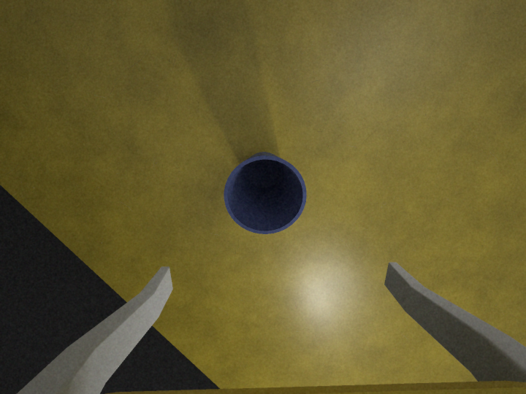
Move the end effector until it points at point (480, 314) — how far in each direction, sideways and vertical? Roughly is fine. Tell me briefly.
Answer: You'd go 13 inches to the right and 8 inches down.
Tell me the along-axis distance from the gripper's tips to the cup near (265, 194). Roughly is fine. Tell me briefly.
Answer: Roughly 6 inches.
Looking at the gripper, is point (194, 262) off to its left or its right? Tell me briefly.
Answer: Confirmed: left.
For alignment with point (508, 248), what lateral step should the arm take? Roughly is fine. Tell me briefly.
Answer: For point (508, 248): 13 inches to the right.
